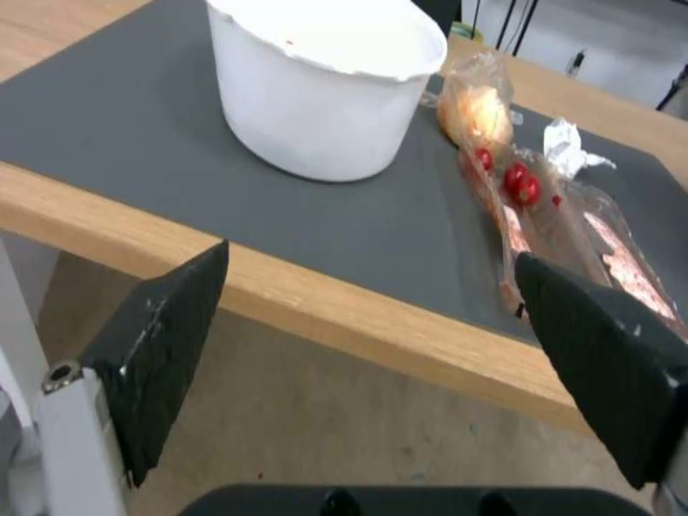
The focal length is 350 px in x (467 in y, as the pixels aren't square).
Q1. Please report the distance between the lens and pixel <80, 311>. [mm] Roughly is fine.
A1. 1046

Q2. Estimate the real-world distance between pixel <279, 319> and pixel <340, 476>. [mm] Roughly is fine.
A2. 799

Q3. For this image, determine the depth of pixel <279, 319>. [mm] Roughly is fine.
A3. 243

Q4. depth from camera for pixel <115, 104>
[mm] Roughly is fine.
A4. 308

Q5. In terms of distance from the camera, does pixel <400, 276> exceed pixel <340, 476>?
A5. nope

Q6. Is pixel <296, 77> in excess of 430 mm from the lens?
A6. nope

